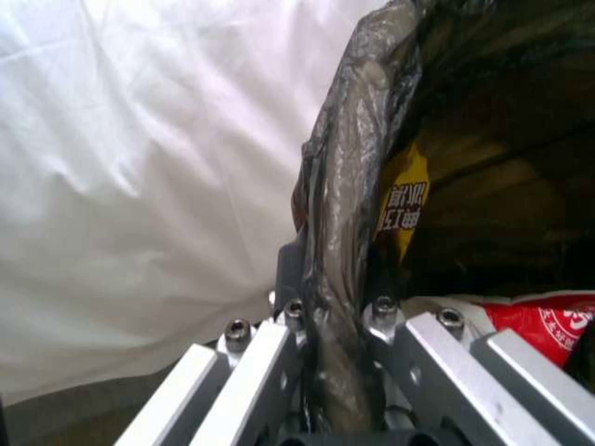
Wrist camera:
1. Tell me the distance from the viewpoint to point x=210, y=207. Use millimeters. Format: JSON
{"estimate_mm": 255}
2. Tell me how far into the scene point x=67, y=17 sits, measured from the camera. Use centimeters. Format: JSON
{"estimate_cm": 22.2}
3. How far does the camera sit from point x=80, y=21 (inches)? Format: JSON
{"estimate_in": 8.8}
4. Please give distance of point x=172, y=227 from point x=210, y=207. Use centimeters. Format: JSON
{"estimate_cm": 3.4}
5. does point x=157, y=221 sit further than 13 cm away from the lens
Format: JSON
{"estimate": true}
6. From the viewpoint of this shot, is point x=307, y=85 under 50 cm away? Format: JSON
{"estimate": true}
